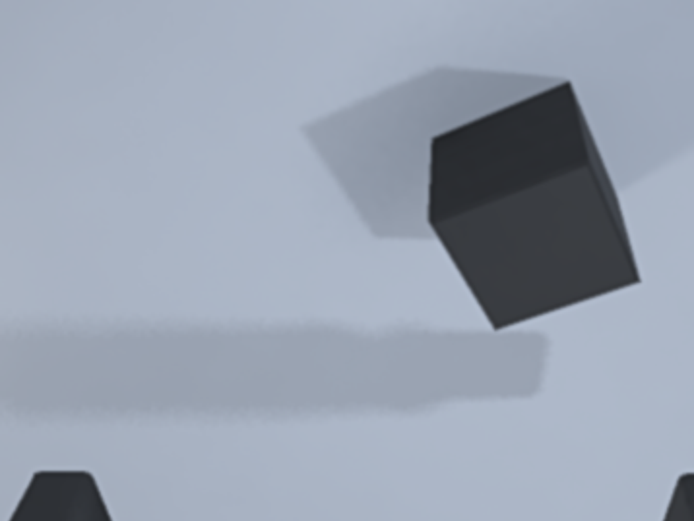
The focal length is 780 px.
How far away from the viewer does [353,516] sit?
7.77 inches

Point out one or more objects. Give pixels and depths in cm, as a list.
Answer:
- cube (530, 210): 10.5 cm

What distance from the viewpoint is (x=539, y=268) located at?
11.1 centimetres

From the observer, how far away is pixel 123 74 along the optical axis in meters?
0.13

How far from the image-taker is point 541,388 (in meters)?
0.16

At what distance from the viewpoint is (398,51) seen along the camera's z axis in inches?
4.65

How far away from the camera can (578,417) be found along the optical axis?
16.6cm

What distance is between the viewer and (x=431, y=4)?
11.3cm

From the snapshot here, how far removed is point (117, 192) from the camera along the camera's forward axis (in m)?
0.14
